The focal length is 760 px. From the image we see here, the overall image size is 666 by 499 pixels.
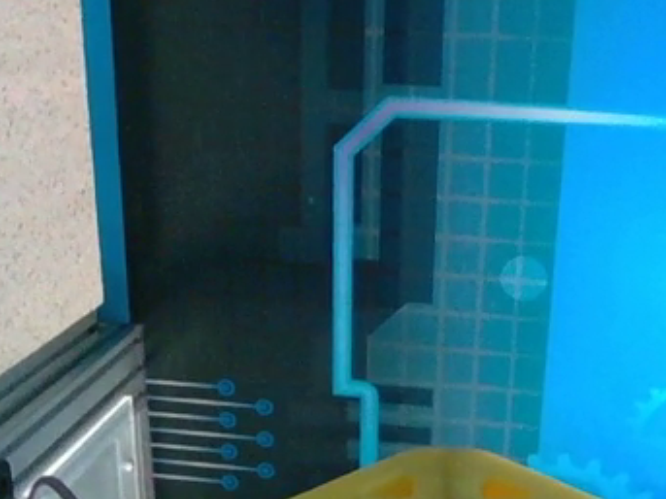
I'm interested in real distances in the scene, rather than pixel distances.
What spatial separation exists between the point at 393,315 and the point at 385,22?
0.27 metres

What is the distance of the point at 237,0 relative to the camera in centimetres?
67.6

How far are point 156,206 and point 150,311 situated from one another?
10.9cm

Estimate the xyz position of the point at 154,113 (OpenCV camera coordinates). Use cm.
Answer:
(-16.4, -12.7, 72.5)

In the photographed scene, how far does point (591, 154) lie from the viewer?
2.100 feet

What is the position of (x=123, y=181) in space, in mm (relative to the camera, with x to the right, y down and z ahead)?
(-198, -66, 752)

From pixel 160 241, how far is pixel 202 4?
22.9 cm

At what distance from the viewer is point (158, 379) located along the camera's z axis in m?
0.81

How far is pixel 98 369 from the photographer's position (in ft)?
2.36

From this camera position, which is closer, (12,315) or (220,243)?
(12,315)

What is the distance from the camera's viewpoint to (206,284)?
764 millimetres

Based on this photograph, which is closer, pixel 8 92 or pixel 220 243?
pixel 8 92

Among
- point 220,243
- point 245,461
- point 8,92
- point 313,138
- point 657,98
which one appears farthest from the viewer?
point 245,461

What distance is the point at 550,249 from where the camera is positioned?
0.67 metres

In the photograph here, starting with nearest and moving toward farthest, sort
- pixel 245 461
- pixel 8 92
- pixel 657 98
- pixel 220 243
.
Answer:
1. pixel 8 92
2. pixel 657 98
3. pixel 220 243
4. pixel 245 461

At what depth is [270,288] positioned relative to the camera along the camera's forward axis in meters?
0.75

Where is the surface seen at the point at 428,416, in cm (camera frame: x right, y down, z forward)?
(9.5, 16.5, 75.2)

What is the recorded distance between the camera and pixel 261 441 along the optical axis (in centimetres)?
80.2

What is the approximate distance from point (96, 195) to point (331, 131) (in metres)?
0.22

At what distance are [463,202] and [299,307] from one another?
191 millimetres

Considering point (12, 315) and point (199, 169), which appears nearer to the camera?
point (12, 315)

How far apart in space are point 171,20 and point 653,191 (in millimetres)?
458

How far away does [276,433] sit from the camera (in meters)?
0.80
